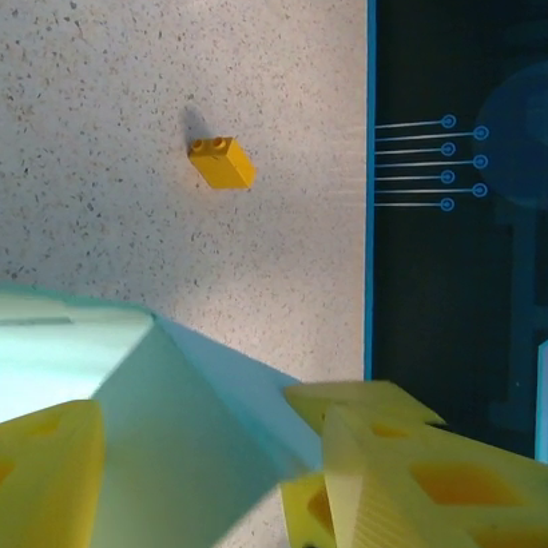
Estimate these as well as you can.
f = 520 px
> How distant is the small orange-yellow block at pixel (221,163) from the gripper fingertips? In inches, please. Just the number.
10.7
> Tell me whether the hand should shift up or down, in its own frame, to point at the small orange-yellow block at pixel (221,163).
down
